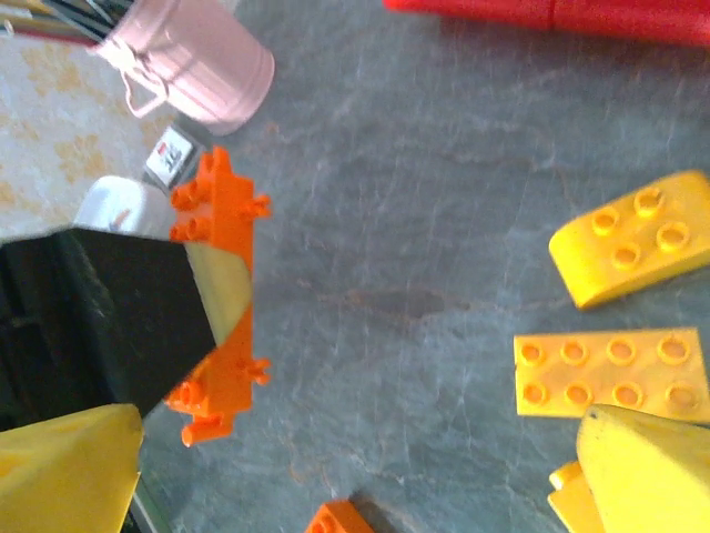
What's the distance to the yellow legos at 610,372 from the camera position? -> 16 cm.
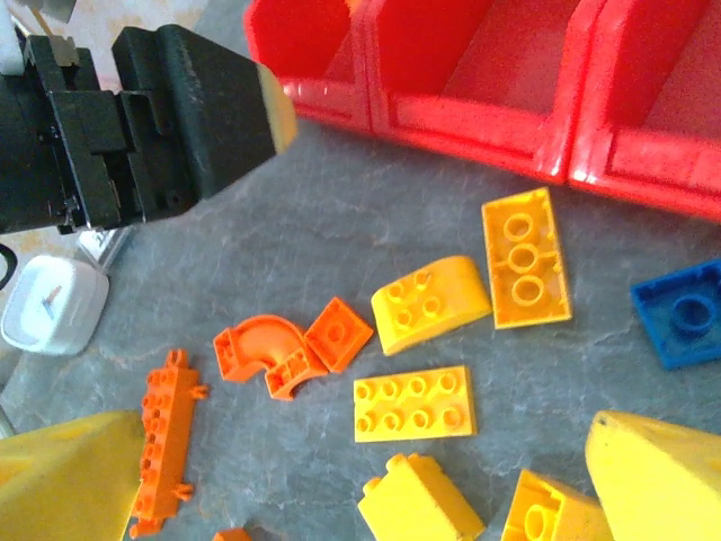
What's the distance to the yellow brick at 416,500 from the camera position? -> 18 cm.
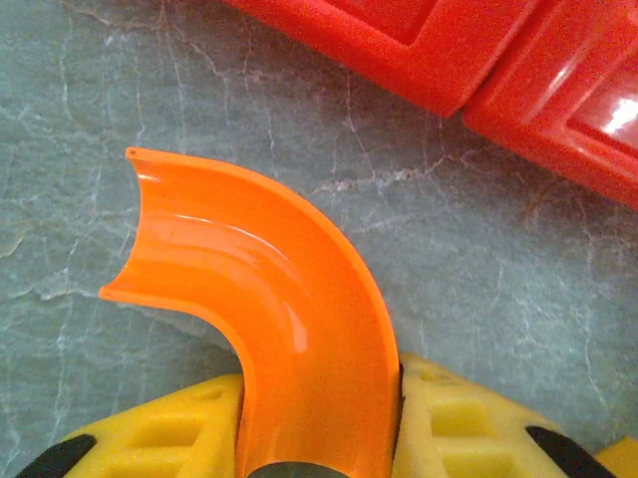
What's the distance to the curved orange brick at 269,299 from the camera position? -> 9 cm.
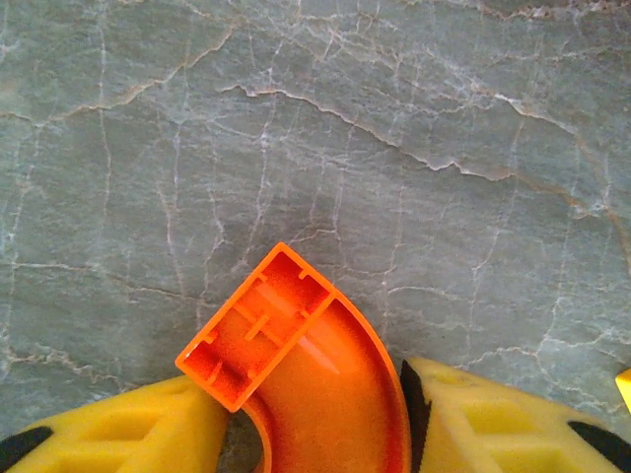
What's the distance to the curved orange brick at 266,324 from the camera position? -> 8 cm.
